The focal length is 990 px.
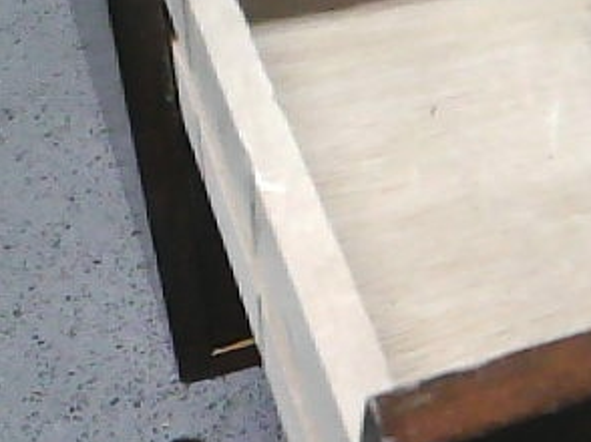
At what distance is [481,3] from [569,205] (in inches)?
3.06

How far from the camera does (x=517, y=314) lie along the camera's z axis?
0.218m

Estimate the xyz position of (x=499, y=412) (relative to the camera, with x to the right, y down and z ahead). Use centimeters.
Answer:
(2.5, 2.4, 11.9)

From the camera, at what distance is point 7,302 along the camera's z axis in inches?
14.47

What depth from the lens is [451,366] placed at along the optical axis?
0.687 feet

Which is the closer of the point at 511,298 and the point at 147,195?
the point at 511,298

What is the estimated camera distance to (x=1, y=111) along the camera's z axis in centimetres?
43.7

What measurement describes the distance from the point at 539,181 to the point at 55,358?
187 mm

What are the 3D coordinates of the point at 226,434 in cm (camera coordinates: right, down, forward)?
(-2.2, 7.0, 32.8)

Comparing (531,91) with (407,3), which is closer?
(531,91)

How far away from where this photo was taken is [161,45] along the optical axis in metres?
0.242

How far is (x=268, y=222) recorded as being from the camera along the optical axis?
163 millimetres

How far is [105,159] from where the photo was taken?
0.416 m

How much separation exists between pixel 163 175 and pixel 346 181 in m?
0.055

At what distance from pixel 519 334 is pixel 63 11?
33.5 cm

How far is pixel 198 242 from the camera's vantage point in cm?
29.2

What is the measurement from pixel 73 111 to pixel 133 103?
19.2 cm

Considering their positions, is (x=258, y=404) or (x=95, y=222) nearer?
(x=258, y=404)

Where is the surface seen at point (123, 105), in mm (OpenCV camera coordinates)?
(-43, -29, 257)

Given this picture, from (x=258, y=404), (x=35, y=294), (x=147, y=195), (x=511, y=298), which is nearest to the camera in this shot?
(x=511, y=298)

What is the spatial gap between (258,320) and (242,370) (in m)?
0.143

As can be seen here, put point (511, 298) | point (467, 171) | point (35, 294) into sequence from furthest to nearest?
point (35, 294) → point (467, 171) → point (511, 298)

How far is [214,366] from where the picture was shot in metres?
0.338
